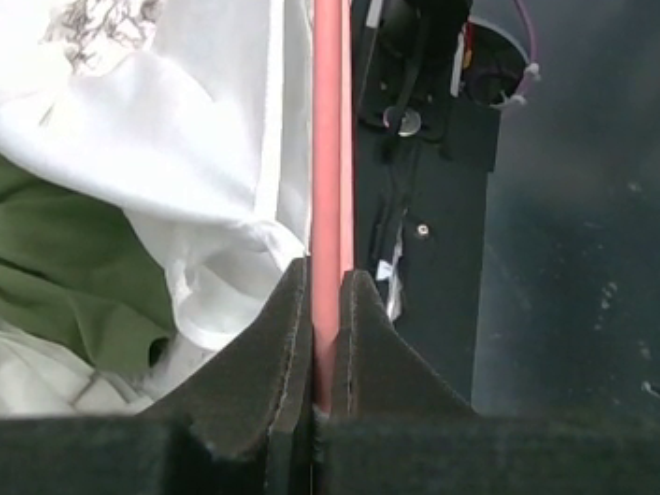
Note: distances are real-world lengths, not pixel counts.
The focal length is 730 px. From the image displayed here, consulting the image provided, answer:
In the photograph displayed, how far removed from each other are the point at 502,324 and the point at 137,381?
241 mm

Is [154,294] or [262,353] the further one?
[154,294]

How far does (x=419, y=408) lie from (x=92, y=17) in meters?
0.566

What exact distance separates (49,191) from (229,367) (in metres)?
0.393

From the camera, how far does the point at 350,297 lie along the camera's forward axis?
0.394 ft

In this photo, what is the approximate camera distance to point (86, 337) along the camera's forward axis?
42.1cm

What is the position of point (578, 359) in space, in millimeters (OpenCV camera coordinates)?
(171, 77, 500)

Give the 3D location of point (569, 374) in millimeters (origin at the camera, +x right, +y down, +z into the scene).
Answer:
(162, 86, 495)

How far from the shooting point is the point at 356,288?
12.5 centimetres

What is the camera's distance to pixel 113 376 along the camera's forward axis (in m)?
0.439

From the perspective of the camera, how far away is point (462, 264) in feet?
1.708

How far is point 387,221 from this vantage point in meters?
0.529

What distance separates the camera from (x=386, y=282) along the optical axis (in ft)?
1.657

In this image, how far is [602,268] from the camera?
540mm

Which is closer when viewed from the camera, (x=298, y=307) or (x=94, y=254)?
(x=298, y=307)

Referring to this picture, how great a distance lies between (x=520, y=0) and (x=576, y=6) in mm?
60

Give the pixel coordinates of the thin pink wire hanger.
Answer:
(331,14)

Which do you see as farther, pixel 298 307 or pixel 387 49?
pixel 387 49
